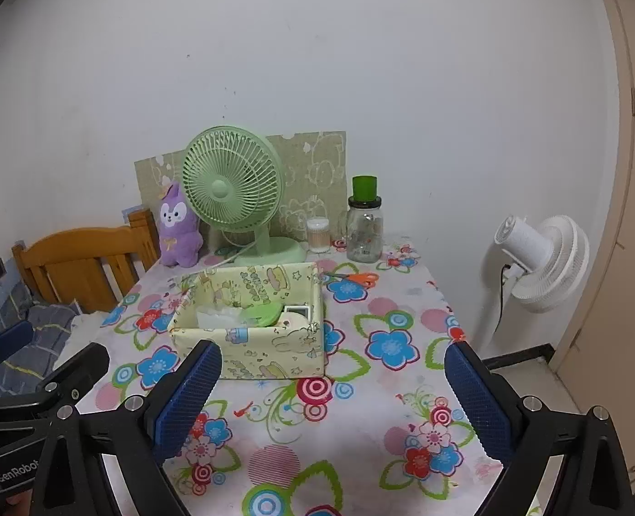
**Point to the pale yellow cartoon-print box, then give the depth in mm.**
(252, 349), 322 millimeters

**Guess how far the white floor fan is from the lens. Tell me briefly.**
The white floor fan has a depth from the camera of 566 millimeters.

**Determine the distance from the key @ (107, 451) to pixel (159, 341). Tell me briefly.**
I don't see any key in this image.

